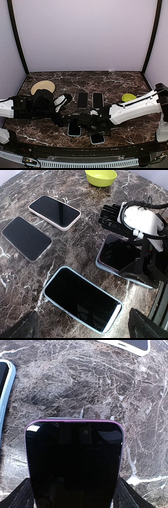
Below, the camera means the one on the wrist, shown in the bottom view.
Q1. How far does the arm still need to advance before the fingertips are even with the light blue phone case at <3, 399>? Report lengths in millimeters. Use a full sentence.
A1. Along the tool axis, the light blue phone case at <3, 399> sits beyond the tool tip by 38 millimeters.

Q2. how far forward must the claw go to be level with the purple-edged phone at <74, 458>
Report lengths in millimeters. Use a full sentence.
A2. Along the gripper's pointing direction, the purple-edged phone at <74, 458> lies ahead of the fingertips by 8 millimeters.

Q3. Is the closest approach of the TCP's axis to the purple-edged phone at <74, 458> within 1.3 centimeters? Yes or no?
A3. No

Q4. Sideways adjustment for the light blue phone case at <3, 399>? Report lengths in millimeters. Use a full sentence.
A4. Relative to the jaws, the side-to-side position of the light blue phone case at <3, 399> is 67 millimeters left.

